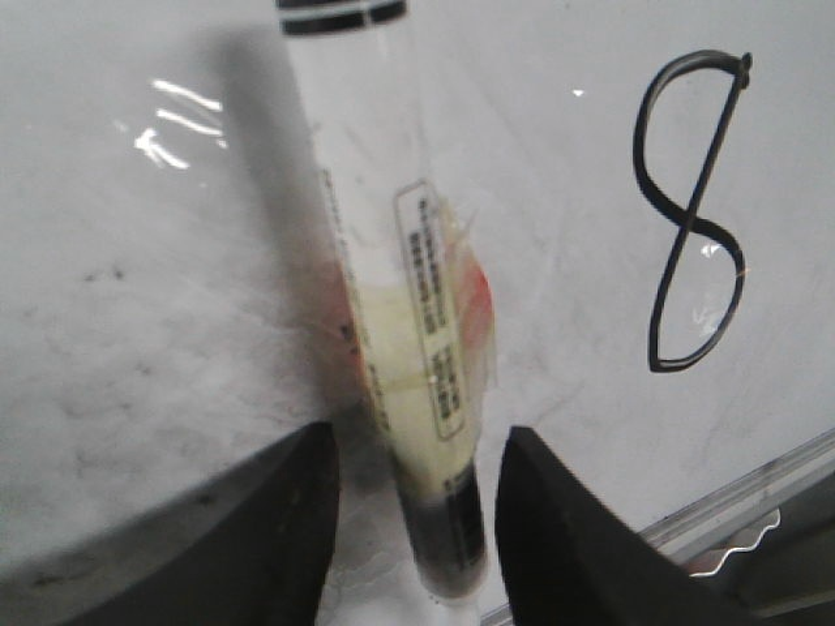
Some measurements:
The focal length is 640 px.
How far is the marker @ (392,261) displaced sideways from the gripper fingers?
0.3 centimetres to the left

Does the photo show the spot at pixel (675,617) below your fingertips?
yes

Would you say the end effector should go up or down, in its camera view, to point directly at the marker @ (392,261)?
up

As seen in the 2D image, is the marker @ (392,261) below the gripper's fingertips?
no

